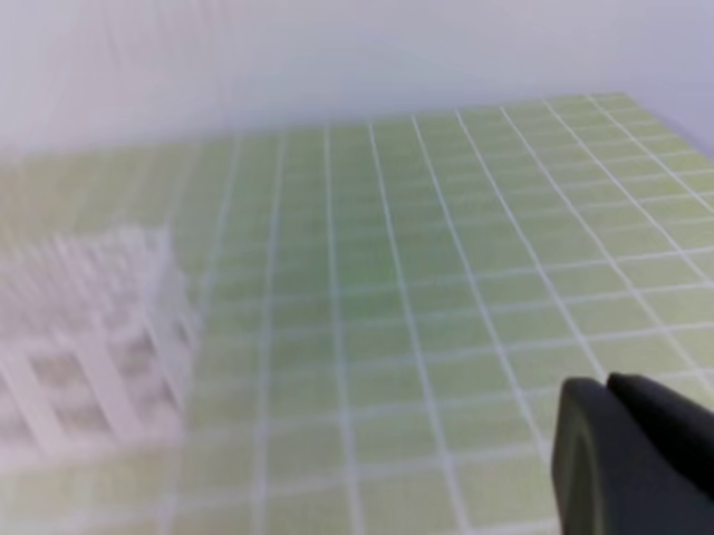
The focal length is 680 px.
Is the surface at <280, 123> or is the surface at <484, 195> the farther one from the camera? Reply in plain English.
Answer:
Probably the surface at <280, 123>.
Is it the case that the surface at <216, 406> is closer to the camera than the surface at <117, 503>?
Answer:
no
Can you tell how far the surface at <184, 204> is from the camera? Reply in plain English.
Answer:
Looks like 0.626 m.
